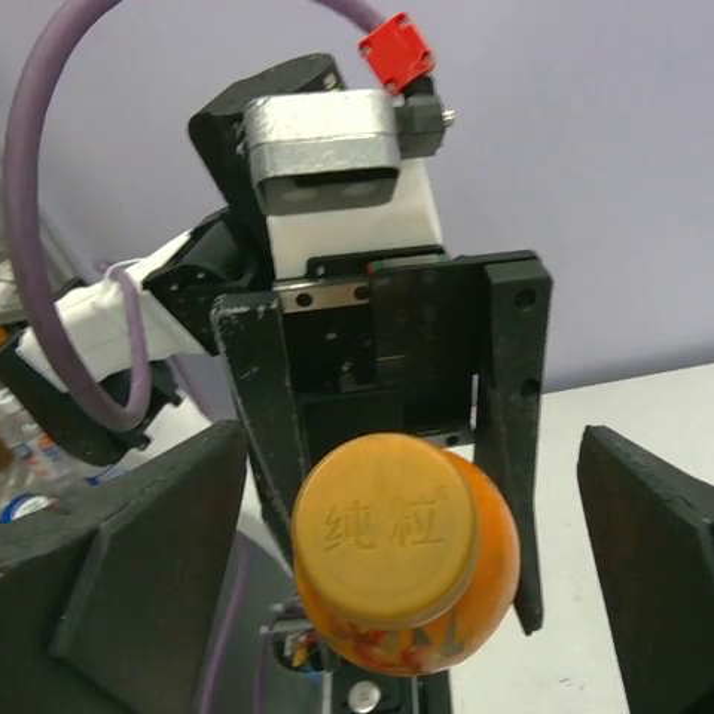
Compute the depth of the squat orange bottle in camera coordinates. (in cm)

About 13.6 cm.

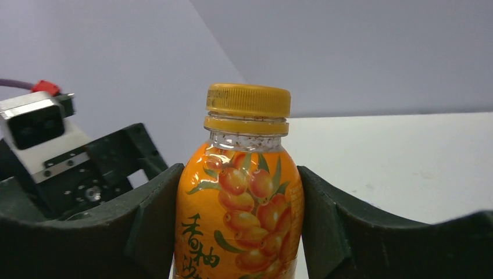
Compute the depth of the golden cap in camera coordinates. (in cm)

About 10.7 cm.

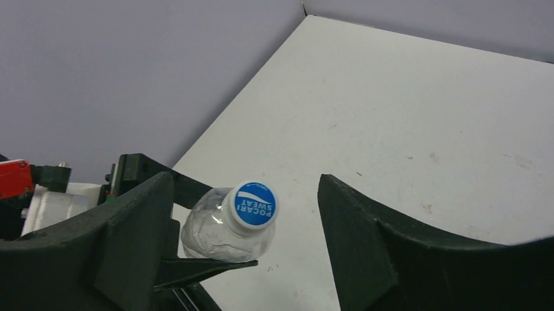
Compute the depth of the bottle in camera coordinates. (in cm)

About 17.0 cm.

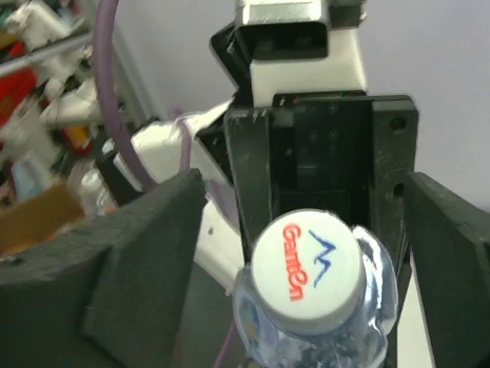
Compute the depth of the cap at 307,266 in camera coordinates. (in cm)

About 12.3 cm.

